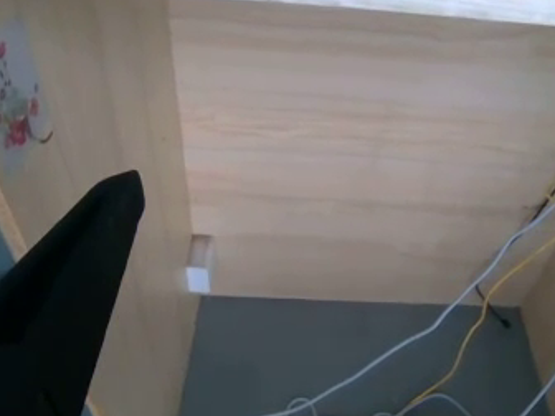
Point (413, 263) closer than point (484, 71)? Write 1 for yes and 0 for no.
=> 0
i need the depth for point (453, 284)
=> About 114.2 centimeters.
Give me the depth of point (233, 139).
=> Approximately 87.3 centimeters.
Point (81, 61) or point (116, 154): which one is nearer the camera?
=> Should be point (81, 61).
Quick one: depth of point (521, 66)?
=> Roughly 76.9 centimeters from the viewpoint.
